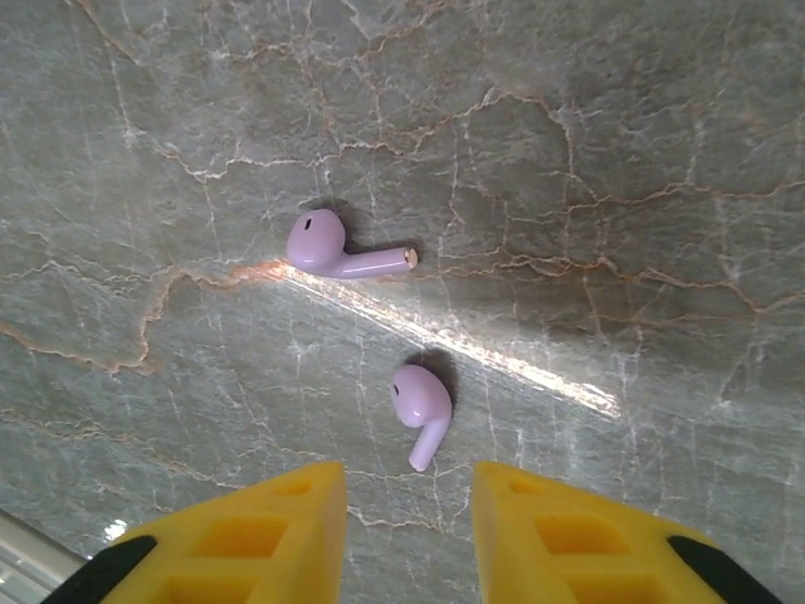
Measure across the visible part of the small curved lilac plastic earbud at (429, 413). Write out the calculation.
Real size ≈ 1.4 cm
Edge pixels: (402, 421), (451, 407)
Size in pixels = √((451 - 402)² + (421 - 407)²) = 51 px
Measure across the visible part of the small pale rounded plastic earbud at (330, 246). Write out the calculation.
Real size ≈ 2.7 cm
Edge pixels: (292, 229), (389, 273)
Size in pixels = √((389 - 292)² + (273 - 229)²) = 107 px
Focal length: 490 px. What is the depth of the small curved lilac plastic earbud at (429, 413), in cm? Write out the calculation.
Distance = focal length × real size / size in pixels = 490 × 1.4 / 51 = 13.5 cm
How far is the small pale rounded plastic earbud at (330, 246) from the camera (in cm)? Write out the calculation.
Distance = focal length × real size / size in pixels = 490 × 2.7 / 107 = 12.4 cm
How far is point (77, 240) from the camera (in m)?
0.16
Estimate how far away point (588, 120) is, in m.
0.10
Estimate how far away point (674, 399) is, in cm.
11.5
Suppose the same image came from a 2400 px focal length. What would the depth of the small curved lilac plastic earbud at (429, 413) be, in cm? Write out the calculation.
Distance = focal length × real size / size in pixels = 2400 × 1.4 / 51 = 65.9 cm
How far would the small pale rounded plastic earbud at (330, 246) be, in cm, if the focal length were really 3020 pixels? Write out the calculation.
Distance = focal length × real size / size in pixels = 3020 × 2.7 / 107 = 76.2 cm
